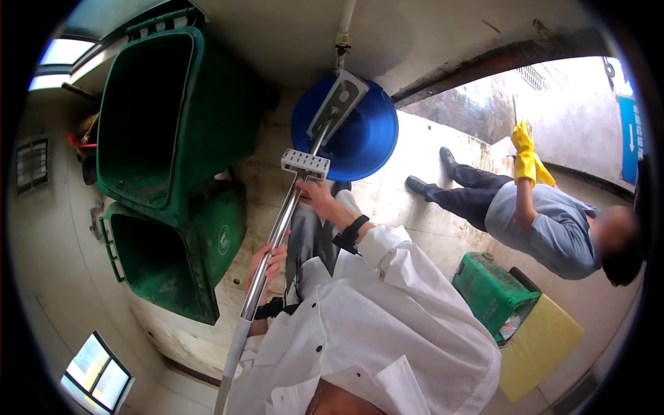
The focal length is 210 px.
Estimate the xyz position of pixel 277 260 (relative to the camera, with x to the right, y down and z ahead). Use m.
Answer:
(-0.128, 0.132, 0.505)

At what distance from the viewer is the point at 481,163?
1.492m

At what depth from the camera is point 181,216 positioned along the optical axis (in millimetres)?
546

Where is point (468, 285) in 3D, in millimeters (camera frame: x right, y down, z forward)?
(1240, 700, 1497)

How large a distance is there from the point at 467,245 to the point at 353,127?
5.081 ft

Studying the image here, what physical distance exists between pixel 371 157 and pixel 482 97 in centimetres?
138.1

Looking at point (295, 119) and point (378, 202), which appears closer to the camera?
point (295, 119)

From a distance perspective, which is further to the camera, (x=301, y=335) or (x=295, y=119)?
(x=295, y=119)

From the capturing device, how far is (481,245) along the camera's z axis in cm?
175.4

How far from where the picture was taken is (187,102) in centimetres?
42.2

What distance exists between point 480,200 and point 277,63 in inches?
47.84

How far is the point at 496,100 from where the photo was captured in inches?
53.54

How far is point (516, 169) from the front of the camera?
0.555 metres

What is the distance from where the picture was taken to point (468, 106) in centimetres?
134.9

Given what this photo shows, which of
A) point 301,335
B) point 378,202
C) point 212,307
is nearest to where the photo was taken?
point 301,335

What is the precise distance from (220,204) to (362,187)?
0.988 m

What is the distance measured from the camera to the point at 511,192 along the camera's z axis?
65.6 cm

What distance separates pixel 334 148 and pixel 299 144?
460 mm

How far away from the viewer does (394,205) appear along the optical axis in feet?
5.331

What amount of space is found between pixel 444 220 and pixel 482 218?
787 millimetres

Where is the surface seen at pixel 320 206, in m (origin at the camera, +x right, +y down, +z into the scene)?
(-0.022, -0.001, 0.543)

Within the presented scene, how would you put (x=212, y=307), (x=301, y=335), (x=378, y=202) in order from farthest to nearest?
(x=378, y=202)
(x=212, y=307)
(x=301, y=335)
